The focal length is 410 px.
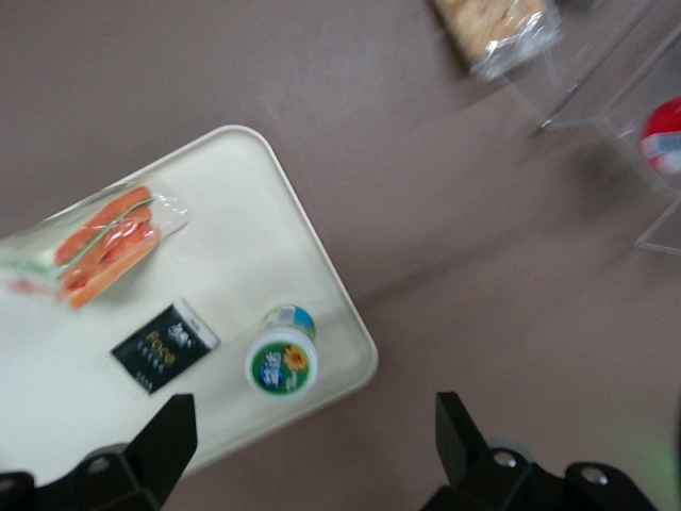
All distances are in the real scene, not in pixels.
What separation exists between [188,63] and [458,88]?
233mm

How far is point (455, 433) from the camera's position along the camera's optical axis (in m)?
0.111

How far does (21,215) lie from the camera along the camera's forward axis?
358 millimetres

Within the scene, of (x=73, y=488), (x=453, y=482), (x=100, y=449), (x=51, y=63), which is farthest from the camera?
(x=100, y=449)

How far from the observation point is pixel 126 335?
14.96 inches

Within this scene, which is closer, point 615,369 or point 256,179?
point 256,179

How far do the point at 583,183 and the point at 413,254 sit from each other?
0.174m

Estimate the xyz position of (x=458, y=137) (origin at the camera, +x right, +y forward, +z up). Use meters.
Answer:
(0.102, 0.368, 0.107)

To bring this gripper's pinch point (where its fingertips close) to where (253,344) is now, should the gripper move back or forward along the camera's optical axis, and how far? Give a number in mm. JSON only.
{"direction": "forward", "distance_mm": 150}

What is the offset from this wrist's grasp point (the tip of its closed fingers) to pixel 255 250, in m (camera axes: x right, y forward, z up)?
(-0.071, 0.219, 0.058)

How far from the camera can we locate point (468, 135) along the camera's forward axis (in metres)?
0.369

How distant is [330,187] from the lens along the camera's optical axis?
1.213ft

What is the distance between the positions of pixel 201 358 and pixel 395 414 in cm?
19.7

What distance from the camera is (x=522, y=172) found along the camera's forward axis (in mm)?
377

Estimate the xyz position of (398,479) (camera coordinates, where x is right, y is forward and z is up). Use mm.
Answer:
(56, 426, -234)

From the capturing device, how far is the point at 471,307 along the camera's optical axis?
1.305 feet

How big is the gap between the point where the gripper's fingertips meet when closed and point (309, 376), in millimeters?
158

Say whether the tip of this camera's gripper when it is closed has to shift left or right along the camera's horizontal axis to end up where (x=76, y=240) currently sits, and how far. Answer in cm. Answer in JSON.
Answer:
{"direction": "left", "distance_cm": 17.8}

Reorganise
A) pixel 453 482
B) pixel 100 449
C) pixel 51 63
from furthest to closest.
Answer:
pixel 100 449
pixel 51 63
pixel 453 482

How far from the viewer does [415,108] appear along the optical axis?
0.362 m

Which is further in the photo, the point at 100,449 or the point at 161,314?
the point at 100,449

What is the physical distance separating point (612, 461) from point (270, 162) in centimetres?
47.3

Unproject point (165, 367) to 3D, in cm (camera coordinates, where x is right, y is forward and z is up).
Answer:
(-15.9, 36.1, -9.9)

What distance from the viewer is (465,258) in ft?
1.275

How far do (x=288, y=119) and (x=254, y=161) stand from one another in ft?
0.154

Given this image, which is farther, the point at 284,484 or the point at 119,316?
the point at 284,484

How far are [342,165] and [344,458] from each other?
293mm
